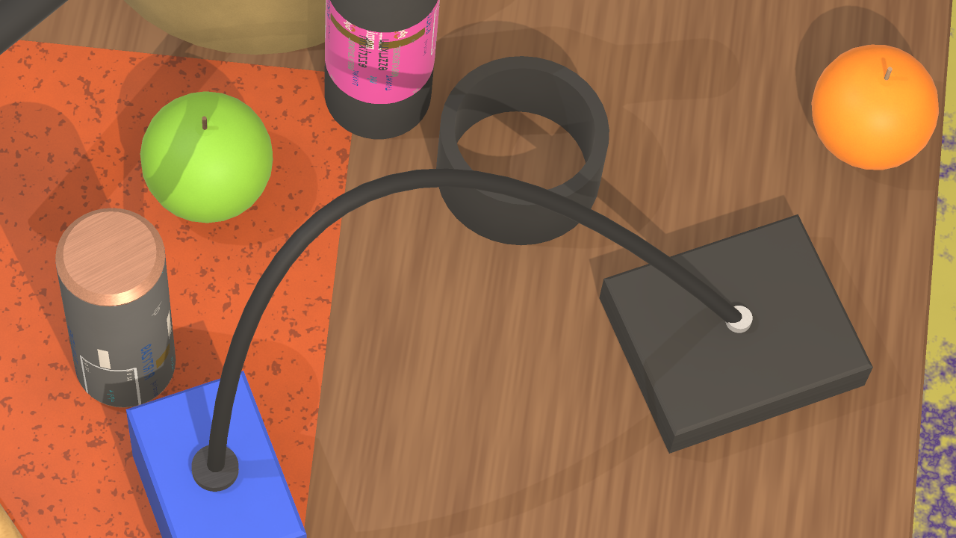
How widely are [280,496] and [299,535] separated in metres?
0.022

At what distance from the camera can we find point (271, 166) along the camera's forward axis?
1.455 metres

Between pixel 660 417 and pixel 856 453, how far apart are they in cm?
10.8

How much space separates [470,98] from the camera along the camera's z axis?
1477 millimetres

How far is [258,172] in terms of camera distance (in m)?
1.437

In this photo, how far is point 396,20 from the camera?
1.390 meters

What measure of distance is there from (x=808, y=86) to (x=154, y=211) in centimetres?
37.5

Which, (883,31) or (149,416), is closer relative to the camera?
(149,416)

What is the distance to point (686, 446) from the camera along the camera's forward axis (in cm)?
142.9

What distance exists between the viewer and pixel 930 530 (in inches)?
92.53

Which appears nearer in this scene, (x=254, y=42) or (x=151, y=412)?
(x=151, y=412)

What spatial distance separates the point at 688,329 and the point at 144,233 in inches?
11.81

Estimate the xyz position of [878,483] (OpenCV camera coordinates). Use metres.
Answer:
(0.212, 0.113, 1.431)

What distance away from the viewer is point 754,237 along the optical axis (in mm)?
1458

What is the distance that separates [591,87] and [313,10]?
0.159 meters

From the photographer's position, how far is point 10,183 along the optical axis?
1.477m

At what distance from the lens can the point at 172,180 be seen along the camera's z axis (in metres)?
1.426

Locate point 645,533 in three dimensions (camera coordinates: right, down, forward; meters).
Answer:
(0.087, 0.138, 1.411)

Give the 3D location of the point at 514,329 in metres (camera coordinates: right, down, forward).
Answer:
(0.020, 0.033, 1.457)

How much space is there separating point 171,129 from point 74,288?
0.150 m
